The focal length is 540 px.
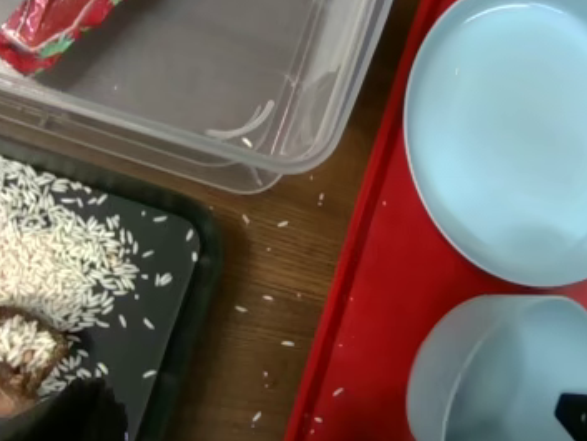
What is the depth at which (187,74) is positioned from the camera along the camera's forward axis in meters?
0.29

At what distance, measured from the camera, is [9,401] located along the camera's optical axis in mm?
263

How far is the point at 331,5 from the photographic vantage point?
0.29 m

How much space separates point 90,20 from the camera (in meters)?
0.26

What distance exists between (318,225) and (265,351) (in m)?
0.07

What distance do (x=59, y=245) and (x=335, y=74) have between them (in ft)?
0.52

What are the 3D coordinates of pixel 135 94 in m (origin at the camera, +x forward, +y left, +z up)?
(0.284, 0.077, 0.063)

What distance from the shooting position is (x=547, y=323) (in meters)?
0.29

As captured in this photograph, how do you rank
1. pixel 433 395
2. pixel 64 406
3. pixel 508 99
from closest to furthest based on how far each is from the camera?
pixel 64 406, pixel 433 395, pixel 508 99

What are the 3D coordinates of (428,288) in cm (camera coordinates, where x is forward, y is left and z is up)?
(31.0, -7.9, -4.0)

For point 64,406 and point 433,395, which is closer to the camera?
point 64,406

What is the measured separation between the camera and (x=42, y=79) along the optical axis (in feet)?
0.92

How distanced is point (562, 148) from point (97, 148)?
10.49 inches

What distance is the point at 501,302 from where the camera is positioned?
280mm

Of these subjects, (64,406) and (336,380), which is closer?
(64,406)

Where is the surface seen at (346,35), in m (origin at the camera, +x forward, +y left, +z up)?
(0.224, -0.023, 0.077)

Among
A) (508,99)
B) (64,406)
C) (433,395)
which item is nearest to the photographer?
(64,406)

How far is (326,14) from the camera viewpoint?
0.29 m

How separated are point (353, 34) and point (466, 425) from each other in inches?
8.88

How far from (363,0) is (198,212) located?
0.14 metres

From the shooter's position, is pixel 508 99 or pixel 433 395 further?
pixel 508 99

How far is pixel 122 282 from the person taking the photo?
0.28 metres

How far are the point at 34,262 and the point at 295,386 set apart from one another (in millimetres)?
143
